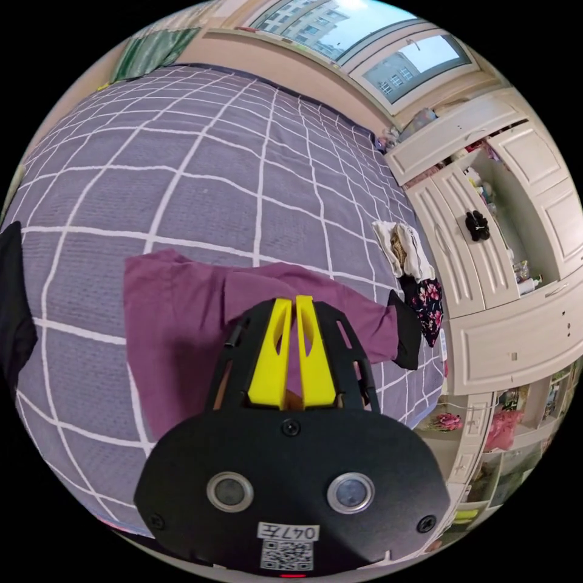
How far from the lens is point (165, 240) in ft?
0.730

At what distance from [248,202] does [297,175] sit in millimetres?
239

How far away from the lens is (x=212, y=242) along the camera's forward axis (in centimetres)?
27.1

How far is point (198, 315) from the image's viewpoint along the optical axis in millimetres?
227

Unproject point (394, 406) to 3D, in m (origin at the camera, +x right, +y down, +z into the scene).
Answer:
(0.340, 0.379, 0.452)

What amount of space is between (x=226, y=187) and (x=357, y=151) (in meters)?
1.149

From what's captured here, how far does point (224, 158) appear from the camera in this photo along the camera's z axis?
0.320m

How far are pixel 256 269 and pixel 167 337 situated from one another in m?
0.182

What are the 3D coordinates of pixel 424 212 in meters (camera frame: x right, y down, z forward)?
(0.912, -0.588, 0.914)

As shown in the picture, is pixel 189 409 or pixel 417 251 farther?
pixel 417 251

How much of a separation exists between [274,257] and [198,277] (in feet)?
0.507

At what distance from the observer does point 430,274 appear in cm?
65.5

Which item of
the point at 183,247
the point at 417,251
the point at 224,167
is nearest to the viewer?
the point at 183,247

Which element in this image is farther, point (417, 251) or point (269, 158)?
point (417, 251)

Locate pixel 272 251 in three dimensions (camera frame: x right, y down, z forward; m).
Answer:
(-0.045, -0.091, 0.339)

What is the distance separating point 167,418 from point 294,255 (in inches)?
14.85

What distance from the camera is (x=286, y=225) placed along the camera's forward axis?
1.245 feet

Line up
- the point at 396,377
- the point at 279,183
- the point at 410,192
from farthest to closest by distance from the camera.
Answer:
the point at 410,192 > the point at 396,377 > the point at 279,183

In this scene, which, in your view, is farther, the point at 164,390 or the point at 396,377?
the point at 396,377

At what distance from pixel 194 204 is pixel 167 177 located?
98 mm

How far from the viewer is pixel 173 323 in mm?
205

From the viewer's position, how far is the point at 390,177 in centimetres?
102.4

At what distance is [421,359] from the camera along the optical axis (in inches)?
24.22
